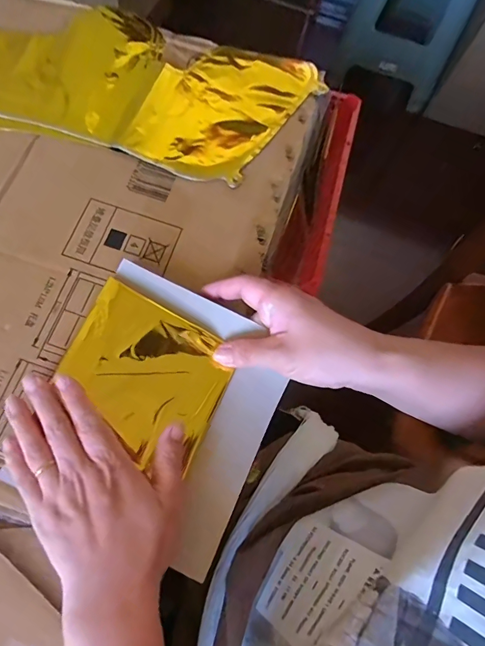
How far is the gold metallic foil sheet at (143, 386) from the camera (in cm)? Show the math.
Edge pixels: (71, 343), (209, 421)
Physical size ≈ 12.3 cm
Size in the image = √((209 - 71)² + (421 - 343)²) = 159 px
Focal length ≈ 410 px
Depth = focal length · physical size / size in the image = 410 · 12.3 / 159 = 31.7 cm
